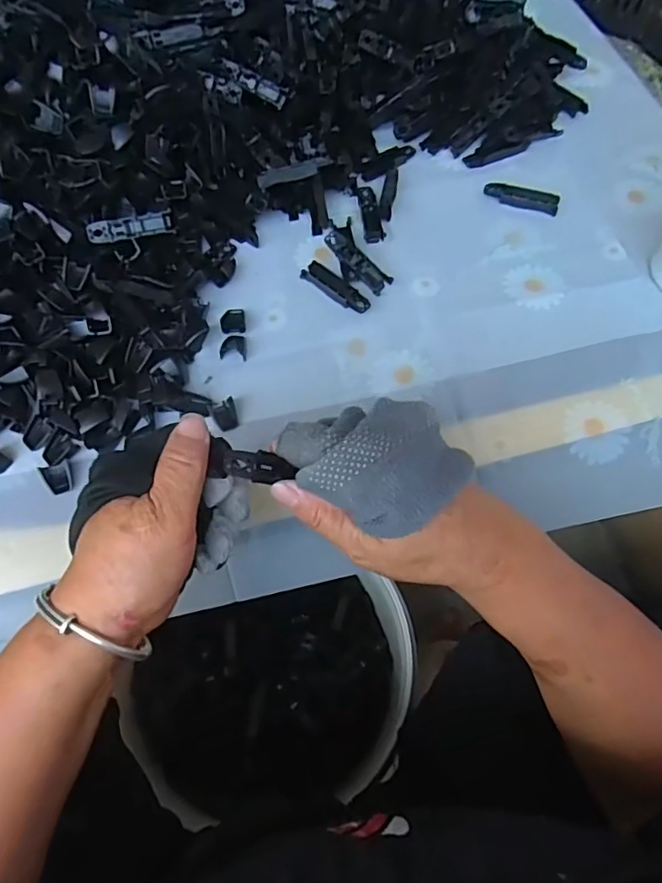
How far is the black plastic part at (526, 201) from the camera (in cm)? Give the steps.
Edge pixels: (483, 189), (558, 206)
Actual size ≈ 6.8 cm
Size in the image = sqrt((558 - 483)^2 + (206 - 189)^2) = 77 px
Focal length ≈ 570 px
Distance from the camera = focal length * actual size / size in the image = 570 * 6.8 / 77 = 50.3 cm
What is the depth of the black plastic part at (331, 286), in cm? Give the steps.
Edge pixels: (306, 268), (367, 310)
Actual size ≈ 6.0 cm
Size in the image = sqrt((367 - 306)^2 + (310 - 268)^2) = 74 px
Distance from the camera = focal length * actual size / size in the image = 570 * 6.0 / 74 = 46.2 cm
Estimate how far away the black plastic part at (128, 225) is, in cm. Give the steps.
Edge pixels: (86, 235), (171, 221)
Actual size ≈ 6.7 cm
Size in the image = sqrt((171 - 86)^2 + (235 - 221)^2) = 86 px
Distance from the camera = focal length * actual size / size in the image = 570 * 6.7 / 86 = 44.4 cm
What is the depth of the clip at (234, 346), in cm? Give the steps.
Edge pixels: (219, 348), (247, 348)
Actual size ≈ 2.1 cm
Size in the image = 247 - 219 = 28 px
Distance from the camera = focal length * actual size / size in the image = 570 * 2.1 / 28 = 42.8 cm
